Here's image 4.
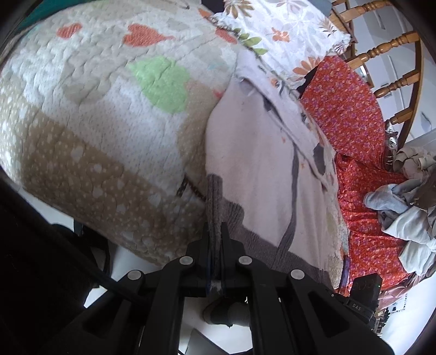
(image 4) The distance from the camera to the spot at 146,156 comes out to 145mm.
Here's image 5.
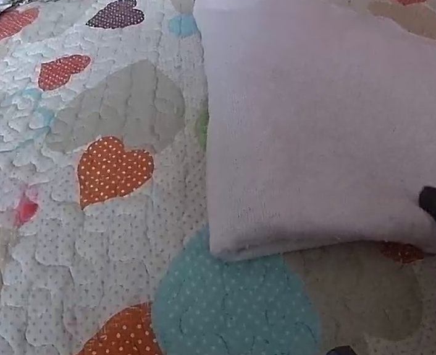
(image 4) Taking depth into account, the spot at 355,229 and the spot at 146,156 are 880mm apart.
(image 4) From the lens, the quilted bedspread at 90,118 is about 109mm away.
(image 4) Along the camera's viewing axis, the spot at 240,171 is 200mm out.
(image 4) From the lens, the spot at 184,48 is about 217mm away.
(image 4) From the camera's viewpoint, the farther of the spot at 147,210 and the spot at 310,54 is the spot at 310,54.
